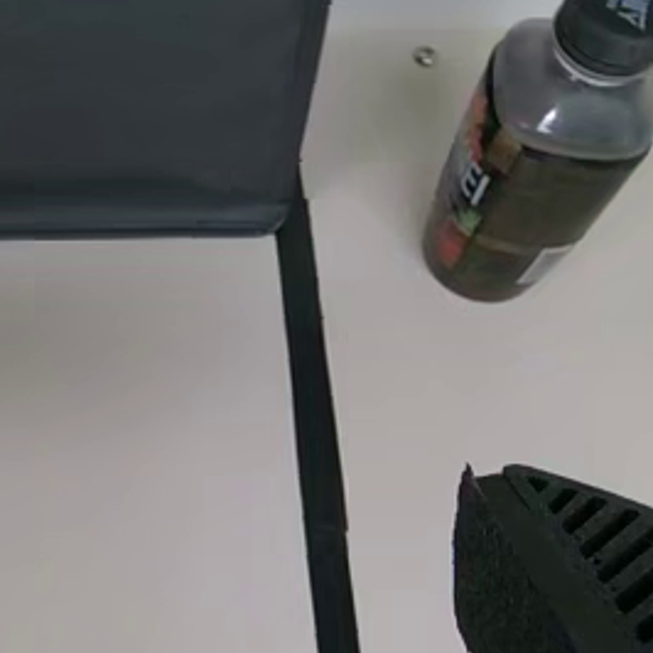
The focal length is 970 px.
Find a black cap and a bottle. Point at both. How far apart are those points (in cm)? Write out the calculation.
Black cap: pixel (619, 13), depth ≈ 33.5 cm
Bottle: pixel (560, 119), depth ≈ 36.1 cm
Offset across the image ≈ 3.1 cm
Depth offset = 36.1 − 33.5 = 2.6 cm
Total distance = √(offset across the image² + depth offset²) = √(3.1² + 2.6²) = 4.0 cm
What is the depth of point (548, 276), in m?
0.481
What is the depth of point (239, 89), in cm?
39.9
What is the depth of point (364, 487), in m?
0.433
